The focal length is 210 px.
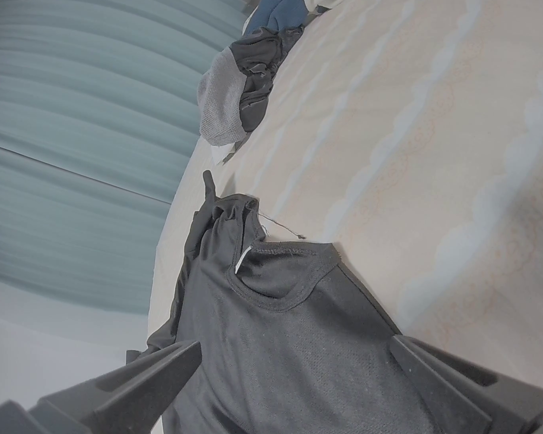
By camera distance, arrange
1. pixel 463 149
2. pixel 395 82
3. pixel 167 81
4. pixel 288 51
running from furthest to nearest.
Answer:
1. pixel 167 81
2. pixel 288 51
3. pixel 395 82
4. pixel 463 149

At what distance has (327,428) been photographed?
83 millimetres

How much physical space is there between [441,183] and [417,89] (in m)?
0.078

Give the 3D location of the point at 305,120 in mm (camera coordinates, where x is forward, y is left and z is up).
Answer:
(221, -36, 109)

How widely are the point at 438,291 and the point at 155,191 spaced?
181.6cm

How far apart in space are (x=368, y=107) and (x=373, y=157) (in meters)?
0.052

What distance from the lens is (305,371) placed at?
0.114 metres

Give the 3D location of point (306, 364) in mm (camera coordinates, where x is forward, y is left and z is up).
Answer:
(116, -22, -98)

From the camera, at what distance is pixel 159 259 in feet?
3.569

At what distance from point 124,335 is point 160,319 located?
6.589 feet

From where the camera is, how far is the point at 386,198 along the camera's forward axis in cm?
11.2

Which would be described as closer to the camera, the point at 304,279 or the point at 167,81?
the point at 304,279

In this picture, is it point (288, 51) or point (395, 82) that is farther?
point (288, 51)

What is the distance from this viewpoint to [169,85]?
4.034 feet

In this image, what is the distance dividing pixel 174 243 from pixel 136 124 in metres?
1.109

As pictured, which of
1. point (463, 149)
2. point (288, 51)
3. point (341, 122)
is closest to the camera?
point (463, 149)

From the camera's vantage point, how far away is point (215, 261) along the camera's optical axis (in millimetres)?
291

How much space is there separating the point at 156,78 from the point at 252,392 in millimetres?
1688

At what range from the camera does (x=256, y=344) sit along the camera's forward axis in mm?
166

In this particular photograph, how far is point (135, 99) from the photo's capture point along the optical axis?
1193 mm

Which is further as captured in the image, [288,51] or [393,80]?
[288,51]

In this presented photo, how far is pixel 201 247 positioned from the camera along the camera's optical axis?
0.346 metres

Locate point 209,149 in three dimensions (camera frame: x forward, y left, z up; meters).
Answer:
(0.674, 0.207, 0.225)
